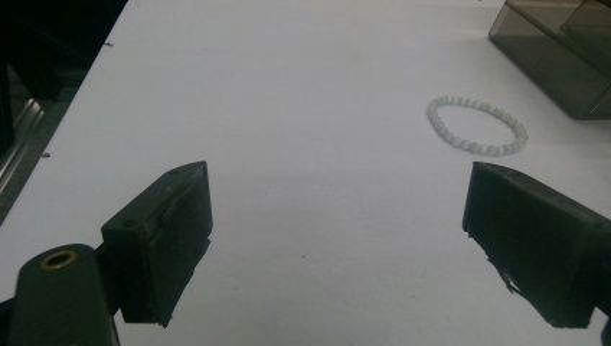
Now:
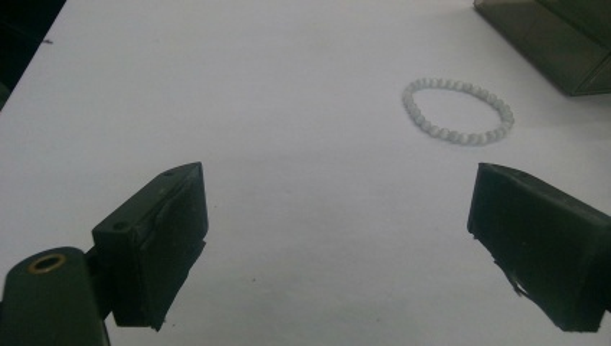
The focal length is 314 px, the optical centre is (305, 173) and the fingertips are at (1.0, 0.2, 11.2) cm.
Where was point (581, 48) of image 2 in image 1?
[587, 78]
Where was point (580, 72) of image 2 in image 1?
[585, 99]
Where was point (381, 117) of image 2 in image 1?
[408, 127]
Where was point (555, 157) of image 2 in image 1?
[564, 171]
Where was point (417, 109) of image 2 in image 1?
[441, 122]
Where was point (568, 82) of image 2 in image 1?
[575, 108]
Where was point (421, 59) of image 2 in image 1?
[443, 79]
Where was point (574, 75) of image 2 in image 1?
[580, 102]
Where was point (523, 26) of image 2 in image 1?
[534, 56]
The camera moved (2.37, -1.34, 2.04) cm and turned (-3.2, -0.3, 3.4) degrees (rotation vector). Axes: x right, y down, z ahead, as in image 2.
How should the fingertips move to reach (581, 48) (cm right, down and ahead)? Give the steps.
Same point in image 1: (587, 78)
Lens distortion: small
Without the rotation = (587, 78) rotated by (3.2, 0.3, -3.4) degrees = (589, 41)
Disparity in x = 589 - 581 = 8 px, too small to triangulate
Depth ≈ 20.0 cm
Right of the camera = (x - centre x) · depth / focal length = (581 - 305) · 20.0 / 314 = 17.6 cm
Down from the camera = (y - centre y) · depth / focal length = (48 - 173) · 20.0 / 314 = -8.0 cm
Offset = (right, down, depth) - fingertips = (17.6, -8.0, 20.0) - (1.0, 0.2, 11.2) = (16.6, -8.2, 8.8) cm
Between the fingers? no
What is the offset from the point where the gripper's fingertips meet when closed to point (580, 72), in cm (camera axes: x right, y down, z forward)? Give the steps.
Same point in image 1: (585, 99)
Lens distortion: small
Without the rotation = (585, 99) rotated by (3.2, 0.3, -3.4) degrees = (587, 63)
Disparity in y = 63 - 72 = -9 px, too small to triangulate
Depth ≈ 20.3 cm
Right of the camera = (x - centre x) · depth / focal length = (580 - 305) · 20.3 / 314 = 17.8 cm
Down from the camera = (y - centre y) · depth / focal length = (72 - 173) · 20.3 / 314 = -6.5 cm
Offset = (right, down, depth) - fingertips = (17.8, -6.5, 20.3) - (1.0, 0.2, 11.2) = (16.8, -6.7, 9.1) cm
Between the fingers? no
